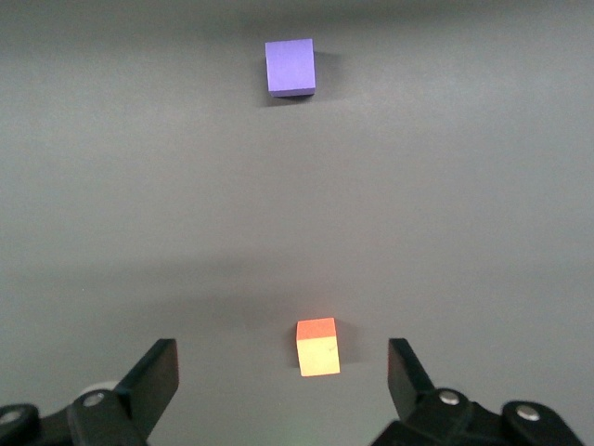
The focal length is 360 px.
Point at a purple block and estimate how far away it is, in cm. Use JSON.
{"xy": [290, 66], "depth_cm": 45.8}
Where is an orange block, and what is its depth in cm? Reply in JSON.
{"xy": [316, 347], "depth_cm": 54.6}
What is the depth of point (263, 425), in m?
0.637
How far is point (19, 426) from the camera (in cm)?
9.6
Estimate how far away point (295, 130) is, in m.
0.529
